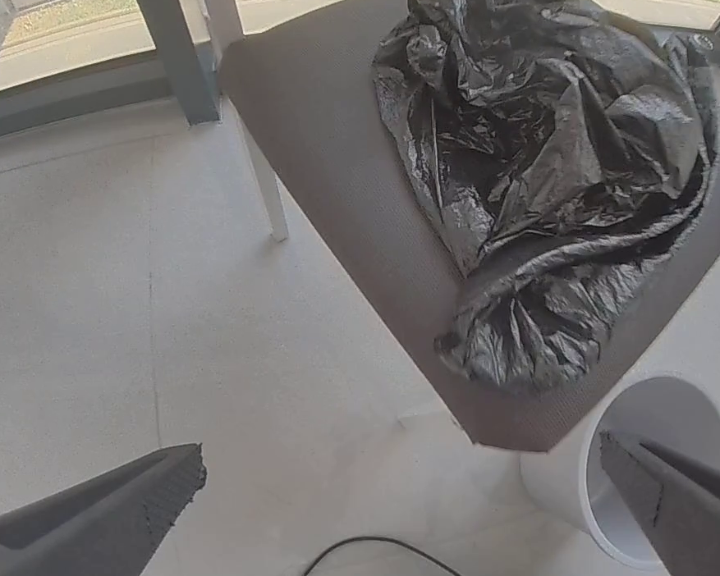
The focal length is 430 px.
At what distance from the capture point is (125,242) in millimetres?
701

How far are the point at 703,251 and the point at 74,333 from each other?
84.2cm

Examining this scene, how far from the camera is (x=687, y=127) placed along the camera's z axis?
18.8 centimetres

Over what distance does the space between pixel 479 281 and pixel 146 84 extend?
2.710ft

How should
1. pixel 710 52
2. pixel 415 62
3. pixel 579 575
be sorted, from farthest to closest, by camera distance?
pixel 710 52 → pixel 579 575 → pixel 415 62

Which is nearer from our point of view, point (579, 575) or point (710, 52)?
point (579, 575)

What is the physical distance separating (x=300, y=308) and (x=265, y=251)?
11.6cm

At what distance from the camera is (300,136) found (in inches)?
10.47

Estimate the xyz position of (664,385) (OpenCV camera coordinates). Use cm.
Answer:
(36.5, 12.8, 44.3)

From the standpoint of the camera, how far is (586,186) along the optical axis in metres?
0.193

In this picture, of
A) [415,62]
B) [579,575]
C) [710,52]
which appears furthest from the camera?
[710,52]

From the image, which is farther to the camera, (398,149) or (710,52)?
(710,52)

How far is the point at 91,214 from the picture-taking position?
71.2 cm

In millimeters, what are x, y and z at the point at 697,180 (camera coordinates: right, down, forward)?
(196, -58, 198)

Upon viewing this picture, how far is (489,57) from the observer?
0.224m

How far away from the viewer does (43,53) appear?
0.673 meters

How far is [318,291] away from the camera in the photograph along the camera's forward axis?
2.278 ft

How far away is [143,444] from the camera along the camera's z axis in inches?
24.10

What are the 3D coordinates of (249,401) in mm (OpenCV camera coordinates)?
(-167, 175, 639)

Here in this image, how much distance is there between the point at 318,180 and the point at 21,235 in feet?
2.499

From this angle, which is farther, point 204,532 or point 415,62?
point 204,532

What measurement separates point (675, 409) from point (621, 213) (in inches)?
15.78

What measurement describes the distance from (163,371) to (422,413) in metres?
0.407
